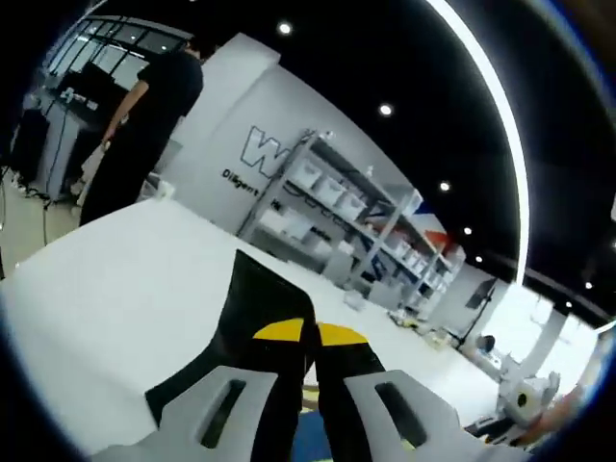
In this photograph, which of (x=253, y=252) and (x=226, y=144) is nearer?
(x=253, y=252)

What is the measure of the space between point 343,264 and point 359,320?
156.4cm

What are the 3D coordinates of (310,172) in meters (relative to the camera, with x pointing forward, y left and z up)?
(2.115, 0.017, 0.611)

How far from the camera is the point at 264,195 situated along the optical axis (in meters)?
2.530

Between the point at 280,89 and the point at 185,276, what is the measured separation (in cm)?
268.7

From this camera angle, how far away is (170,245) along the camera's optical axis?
458mm

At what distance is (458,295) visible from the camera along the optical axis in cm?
434.7

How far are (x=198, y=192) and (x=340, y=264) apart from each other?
1935mm

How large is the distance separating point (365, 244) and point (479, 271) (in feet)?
13.223

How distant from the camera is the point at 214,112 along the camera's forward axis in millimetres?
1819

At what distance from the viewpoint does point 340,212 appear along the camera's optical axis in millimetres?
2263

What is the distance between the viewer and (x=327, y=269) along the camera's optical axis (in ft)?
7.352

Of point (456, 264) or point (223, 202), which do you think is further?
point (456, 264)

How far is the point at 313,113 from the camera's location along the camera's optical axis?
2475mm

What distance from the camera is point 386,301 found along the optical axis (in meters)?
1.541

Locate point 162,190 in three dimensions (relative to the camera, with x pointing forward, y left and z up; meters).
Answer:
(0.610, 0.566, 0.152)

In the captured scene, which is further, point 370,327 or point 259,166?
point 259,166
